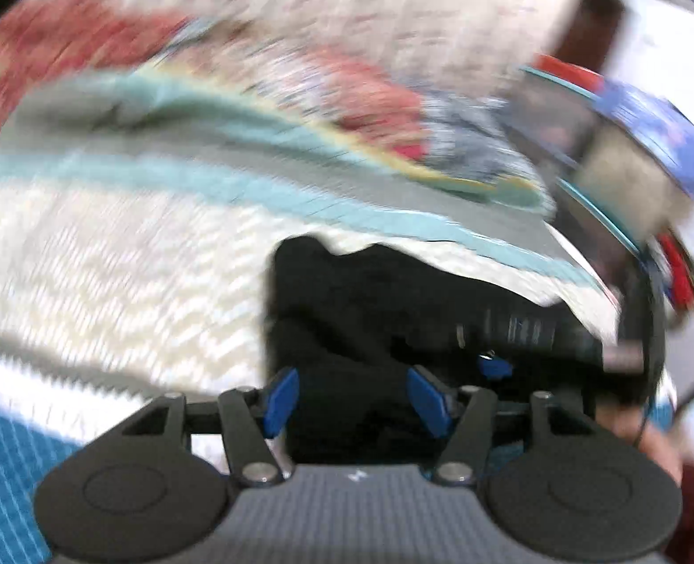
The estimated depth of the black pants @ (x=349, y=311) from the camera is 26 cm.
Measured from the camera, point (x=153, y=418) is 8 cm away.
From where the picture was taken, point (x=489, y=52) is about 112 cm away.
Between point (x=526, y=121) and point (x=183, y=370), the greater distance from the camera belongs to point (x=526, y=121).
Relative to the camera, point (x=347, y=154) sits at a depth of 56 cm.
